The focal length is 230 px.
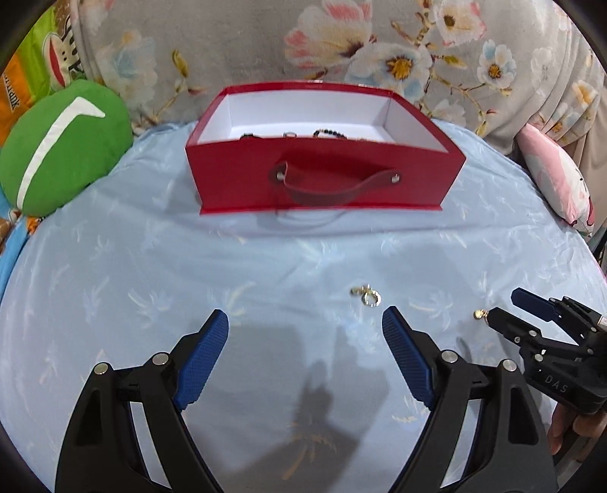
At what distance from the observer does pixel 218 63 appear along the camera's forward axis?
34.3 cm

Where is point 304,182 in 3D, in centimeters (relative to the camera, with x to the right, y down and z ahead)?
(0.1, -6.7, 24.2)

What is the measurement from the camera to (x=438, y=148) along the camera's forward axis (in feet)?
0.91

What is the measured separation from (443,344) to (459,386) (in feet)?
0.45

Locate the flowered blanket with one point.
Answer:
[266,38]

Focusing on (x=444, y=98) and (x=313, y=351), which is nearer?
(x=313, y=351)

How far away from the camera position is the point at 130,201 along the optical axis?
26.8cm

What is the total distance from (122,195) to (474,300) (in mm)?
489

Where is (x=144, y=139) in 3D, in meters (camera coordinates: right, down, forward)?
(-0.366, -0.247, 0.407)

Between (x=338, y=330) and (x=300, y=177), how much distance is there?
0.15m

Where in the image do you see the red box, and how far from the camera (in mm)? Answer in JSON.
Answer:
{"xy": [323, 178], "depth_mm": 241}

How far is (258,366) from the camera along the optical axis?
0.15 m

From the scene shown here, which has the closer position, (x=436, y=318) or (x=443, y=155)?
(x=436, y=318)

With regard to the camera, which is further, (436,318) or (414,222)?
(414,222)

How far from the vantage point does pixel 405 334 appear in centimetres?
8.6

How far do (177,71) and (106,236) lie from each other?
1.197 feet

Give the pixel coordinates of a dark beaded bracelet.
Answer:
(329, 133)

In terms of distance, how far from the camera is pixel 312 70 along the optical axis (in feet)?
1.29

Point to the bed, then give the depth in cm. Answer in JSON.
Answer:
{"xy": [152, 266], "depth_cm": 20.2}

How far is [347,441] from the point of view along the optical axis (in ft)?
0.38

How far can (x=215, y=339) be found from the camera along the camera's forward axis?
9.4cm
